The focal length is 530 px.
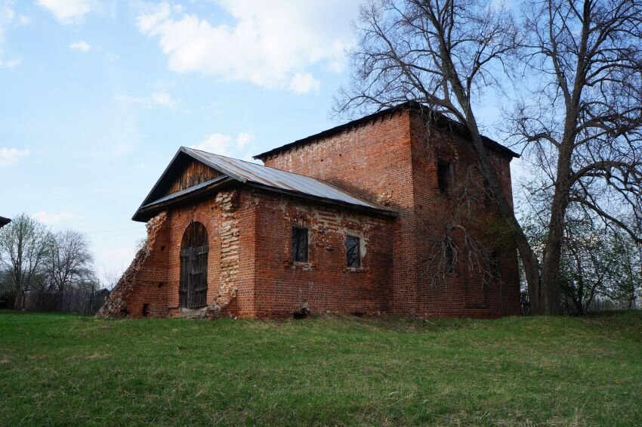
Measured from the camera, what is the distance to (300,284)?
14539 millimetres

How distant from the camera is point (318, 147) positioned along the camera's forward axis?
2089 cm

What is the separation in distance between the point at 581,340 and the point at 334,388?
923cm

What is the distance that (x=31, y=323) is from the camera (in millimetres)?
13625

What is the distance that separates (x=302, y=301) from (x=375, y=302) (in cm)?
303

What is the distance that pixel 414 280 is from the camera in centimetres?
1673

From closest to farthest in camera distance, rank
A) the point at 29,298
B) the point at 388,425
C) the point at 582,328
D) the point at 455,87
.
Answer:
the point at 388,425 → the point at 582,328 → the point at 455,87 → the point at 29,298

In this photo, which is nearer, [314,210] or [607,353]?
[607,353]

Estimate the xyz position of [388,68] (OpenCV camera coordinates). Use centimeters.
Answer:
(235, -504, 1830)

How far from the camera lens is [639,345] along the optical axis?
508 inches

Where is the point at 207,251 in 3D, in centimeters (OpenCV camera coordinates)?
(-333, 111, 1542)

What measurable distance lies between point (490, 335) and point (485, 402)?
753 centimetres

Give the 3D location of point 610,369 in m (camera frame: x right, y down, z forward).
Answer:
(4.80, 2.59, 8.72)

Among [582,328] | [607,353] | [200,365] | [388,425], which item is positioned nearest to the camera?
[388,425]

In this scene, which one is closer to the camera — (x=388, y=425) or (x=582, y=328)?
(x=388, y=425)

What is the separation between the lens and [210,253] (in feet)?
49.7

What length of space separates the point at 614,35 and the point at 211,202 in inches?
544

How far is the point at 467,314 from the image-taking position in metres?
17.9

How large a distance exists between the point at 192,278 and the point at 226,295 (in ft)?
7.32

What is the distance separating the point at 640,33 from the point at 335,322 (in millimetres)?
12716

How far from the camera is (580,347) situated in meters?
12.1

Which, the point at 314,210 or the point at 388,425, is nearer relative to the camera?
the point at 388,425

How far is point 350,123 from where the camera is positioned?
19469mm
